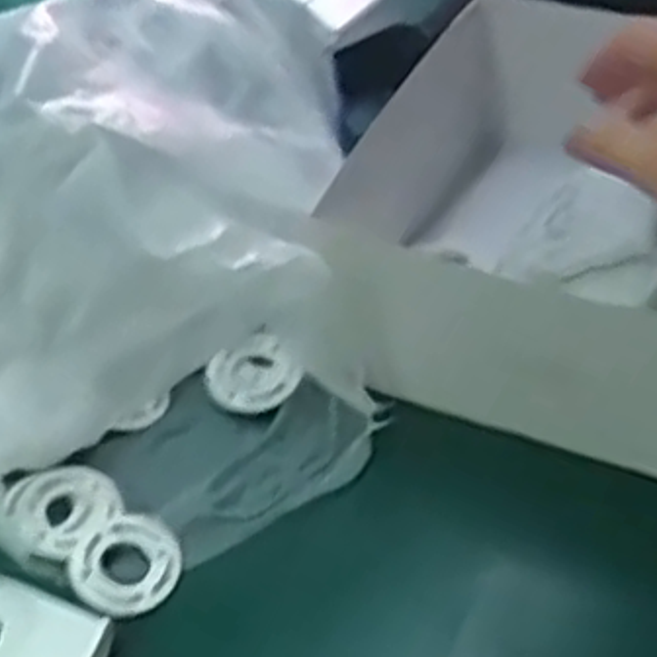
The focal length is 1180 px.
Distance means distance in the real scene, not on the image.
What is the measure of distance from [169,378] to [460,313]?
0.444 feet

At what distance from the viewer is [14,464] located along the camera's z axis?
0.53 metres

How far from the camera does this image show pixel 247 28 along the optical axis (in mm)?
651

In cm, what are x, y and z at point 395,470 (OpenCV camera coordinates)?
(3.0, 6.4, 52.6)

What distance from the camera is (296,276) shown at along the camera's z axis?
0.48m

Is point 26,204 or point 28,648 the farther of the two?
point 26,204

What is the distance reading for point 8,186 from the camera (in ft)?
1.70

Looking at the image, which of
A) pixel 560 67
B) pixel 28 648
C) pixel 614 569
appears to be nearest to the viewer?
pixel 28 648

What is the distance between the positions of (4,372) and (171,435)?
3.08 inches

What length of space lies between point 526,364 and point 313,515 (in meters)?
0.12

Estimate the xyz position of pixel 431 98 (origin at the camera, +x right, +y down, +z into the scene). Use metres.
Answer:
(0.053, -0.116, 0.618)

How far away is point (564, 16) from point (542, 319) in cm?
20.1

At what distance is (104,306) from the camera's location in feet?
1.64

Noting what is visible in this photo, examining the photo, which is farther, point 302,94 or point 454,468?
point 302,94

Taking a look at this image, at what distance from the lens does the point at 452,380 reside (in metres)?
0.52

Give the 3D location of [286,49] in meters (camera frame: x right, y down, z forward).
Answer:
(-0.022, -0.149, 0.663)

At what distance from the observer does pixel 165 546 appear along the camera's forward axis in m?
0.50

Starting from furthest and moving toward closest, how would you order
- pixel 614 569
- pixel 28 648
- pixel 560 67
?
1. pixel 560 67
2. pixel 614 569
3. pixel 28 648

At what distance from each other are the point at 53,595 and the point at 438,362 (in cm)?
19.1

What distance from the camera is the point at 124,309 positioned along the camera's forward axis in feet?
1.64

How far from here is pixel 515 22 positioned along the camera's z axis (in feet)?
2.02

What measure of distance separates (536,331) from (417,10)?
25.22 inches
